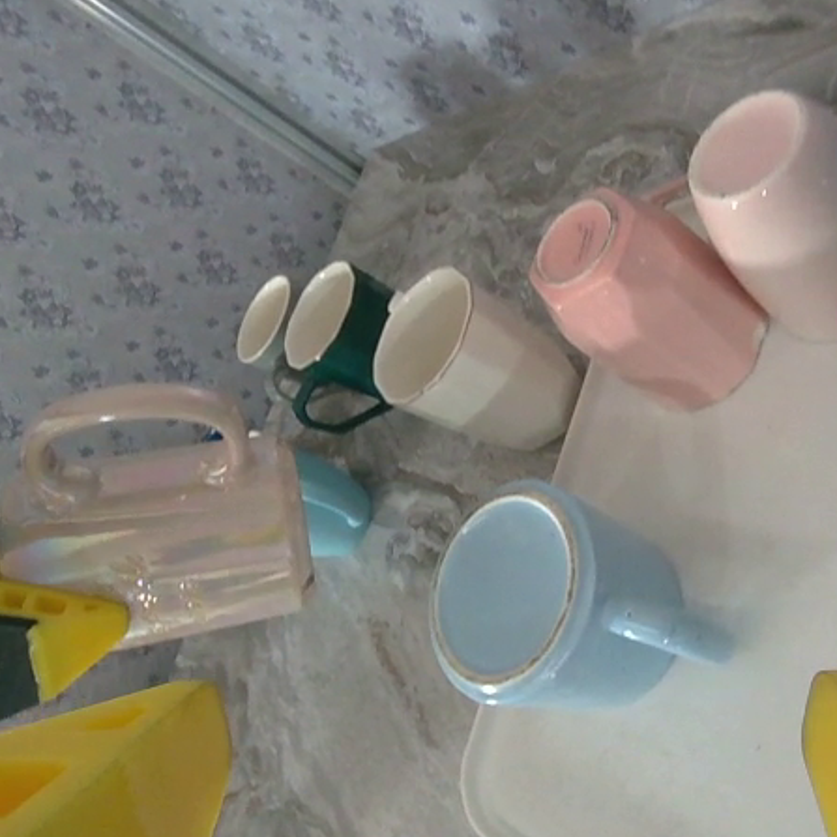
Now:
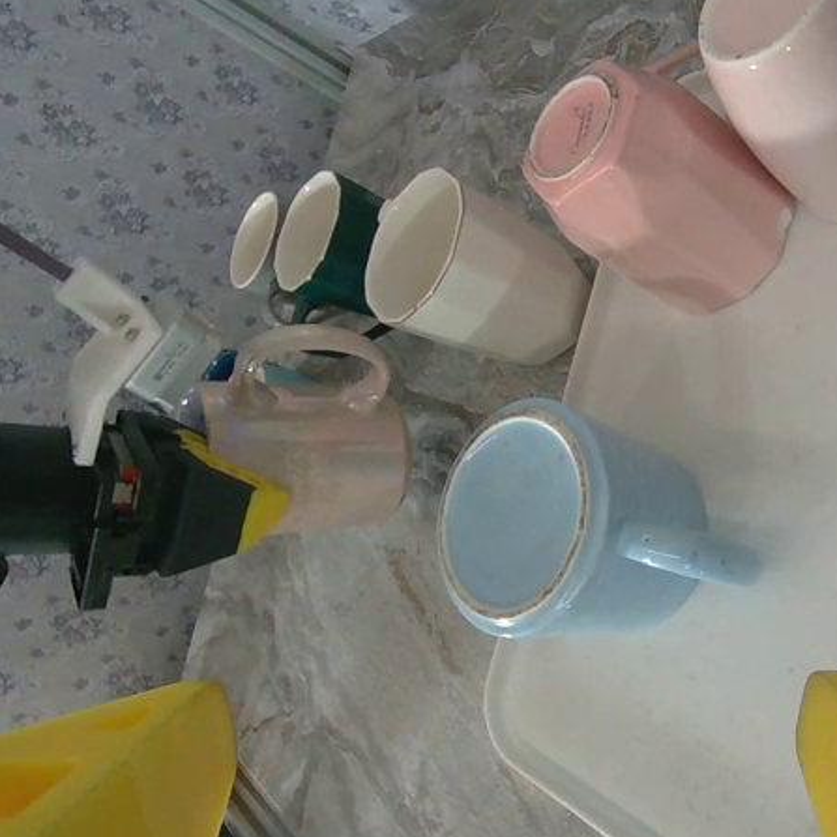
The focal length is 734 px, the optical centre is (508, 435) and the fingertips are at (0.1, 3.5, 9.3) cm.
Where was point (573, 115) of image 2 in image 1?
[577, 231]
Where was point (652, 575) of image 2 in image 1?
[632, 650]
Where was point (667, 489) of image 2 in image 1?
[648, 569]
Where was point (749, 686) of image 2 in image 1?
[721, 762]
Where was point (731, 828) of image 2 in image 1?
out of view
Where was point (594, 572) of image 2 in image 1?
[579, 642]
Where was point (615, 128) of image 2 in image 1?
[614, 246]
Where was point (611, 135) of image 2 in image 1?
[610, 252]
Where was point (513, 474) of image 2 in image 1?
[507, 549]
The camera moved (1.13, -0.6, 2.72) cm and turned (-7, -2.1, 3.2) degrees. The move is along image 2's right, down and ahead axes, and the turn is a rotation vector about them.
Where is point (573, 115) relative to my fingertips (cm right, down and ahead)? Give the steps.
Same point in image 1: (577, 231)
Lens distortion: small
With the camera's turn undone = (577, 231) rotated by (7, 2.1, -3.2) degrees = (593, 125)
Parallax in x = 593 - 573 = 20 px
Pixels from centre = 593 - 508 = 85 px
Depth = (focal length × move right - pixels from centre × move ahead) / parallax = (734 × 1.13 - 85 × 2.72) / 20 = (829.42 - 231.2) / 20 = 598.22 / 20 = 29.9 cm
Right of the camera = (x - centre x) × depth / focal length = (573 - 508) × 29.9 / 734 = 2.6 cm
Down from the camera = (y - centre y) × depth / focal length = (115 - 435) × 29.9 / 734 = -13.0 cm
Offset = (right, down, depth) - fingertips = (2.6, -13.0, 29.9) - (0.1, 3.5, 9.3) = (2.5, -16.5, 20.6) cm
Between the fingers? no
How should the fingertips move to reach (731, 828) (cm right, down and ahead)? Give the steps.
Same point in image 1: out of view, so can't triangulate
Depth ≈ 29.7 cm
Right of the camera ≈ 9.1 cm
Down from the camera ≈ 16.1 cm
Offset = (right, down, depth) - fingertips = (9.1, 16.1, 29.7) - (0.1, 3.5, 9.3) = (9.0, 12.6, 20.4) cm
Between the fingers? no
